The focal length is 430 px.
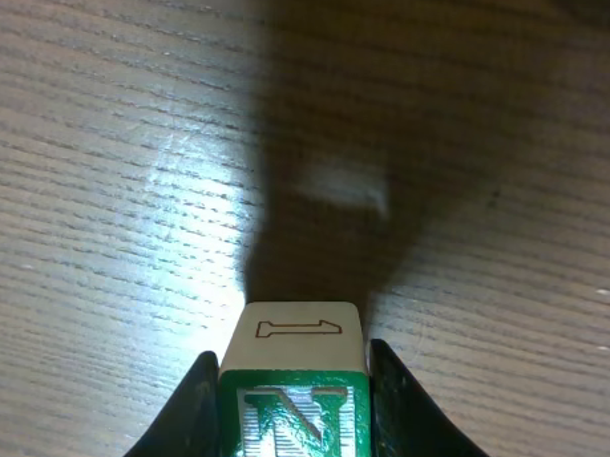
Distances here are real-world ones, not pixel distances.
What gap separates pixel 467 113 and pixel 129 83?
7.0 cm

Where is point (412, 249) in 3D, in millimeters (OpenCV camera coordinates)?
(25, 5, 103)

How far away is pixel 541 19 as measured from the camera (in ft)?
0.27

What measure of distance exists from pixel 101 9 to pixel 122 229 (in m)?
0.05

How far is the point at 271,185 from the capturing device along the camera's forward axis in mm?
98

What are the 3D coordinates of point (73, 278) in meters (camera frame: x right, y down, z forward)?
(-0.062, 0.013, 0.112)

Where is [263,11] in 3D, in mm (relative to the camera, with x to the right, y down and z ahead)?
(-8, -42, 82)

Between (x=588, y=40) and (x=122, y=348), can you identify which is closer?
(x=588, y=40)

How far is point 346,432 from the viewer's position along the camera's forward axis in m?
0.08

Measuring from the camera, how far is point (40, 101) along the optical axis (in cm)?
9.1

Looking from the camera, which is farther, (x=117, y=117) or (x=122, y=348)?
(x=122, y=348)

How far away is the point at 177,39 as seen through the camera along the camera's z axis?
8.4 centimetres

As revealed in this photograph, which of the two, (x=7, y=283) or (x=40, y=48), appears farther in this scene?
(x=7, y=283)

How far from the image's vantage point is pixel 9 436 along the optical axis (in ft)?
0.47

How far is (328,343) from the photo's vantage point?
92 millimetres

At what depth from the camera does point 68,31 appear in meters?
0.08

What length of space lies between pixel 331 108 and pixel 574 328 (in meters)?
0.08

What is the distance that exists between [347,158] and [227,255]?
0.04 m

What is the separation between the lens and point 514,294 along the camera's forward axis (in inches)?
4.25

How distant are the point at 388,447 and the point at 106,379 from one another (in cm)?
9.1

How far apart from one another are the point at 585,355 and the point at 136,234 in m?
0.12
